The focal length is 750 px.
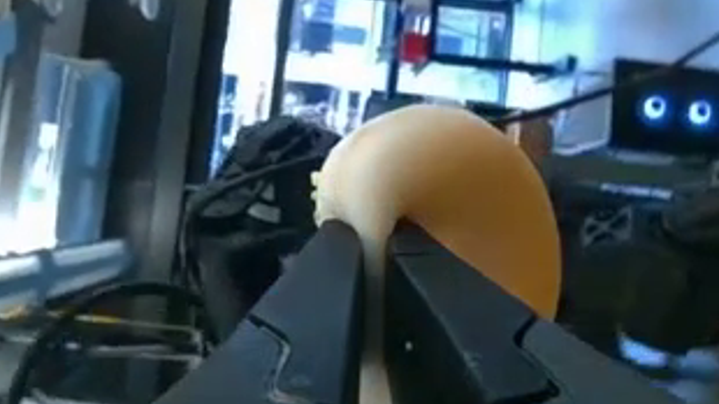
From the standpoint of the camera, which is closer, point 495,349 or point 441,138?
point 495,349

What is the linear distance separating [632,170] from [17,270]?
7.421 ft

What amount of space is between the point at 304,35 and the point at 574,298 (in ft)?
13.68

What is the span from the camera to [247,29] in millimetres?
4492

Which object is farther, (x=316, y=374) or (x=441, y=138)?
(x=441, y=138)

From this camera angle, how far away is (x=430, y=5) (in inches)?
164.04

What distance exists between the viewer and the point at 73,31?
4408mm

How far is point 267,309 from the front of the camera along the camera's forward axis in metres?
0.08

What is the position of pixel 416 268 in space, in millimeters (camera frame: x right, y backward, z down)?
(7, -90, 8)

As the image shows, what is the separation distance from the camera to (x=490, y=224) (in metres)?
0.11

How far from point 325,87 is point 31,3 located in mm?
1753

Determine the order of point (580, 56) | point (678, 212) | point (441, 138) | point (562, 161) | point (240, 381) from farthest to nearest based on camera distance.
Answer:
point (580, 56) → point (562, 161) → point (678, 212) → point (441, 138) → point (240, 381)

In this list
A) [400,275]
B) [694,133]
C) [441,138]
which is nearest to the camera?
[400,275]

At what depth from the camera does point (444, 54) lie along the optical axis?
174.17 inches

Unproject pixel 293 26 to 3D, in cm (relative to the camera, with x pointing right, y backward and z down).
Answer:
(-40.2, -449.0, -106.2)

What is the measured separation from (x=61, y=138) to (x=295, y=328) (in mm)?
4235

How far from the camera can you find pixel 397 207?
108 millimetres

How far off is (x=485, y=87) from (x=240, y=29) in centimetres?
150.7

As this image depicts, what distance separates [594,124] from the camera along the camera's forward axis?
2102mm

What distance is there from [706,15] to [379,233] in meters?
2.85

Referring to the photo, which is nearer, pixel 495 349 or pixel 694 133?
pixel 495 349

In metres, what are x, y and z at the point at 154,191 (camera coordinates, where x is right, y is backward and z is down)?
(-1.233, -4.473, -0.064)

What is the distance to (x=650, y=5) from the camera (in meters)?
3.08
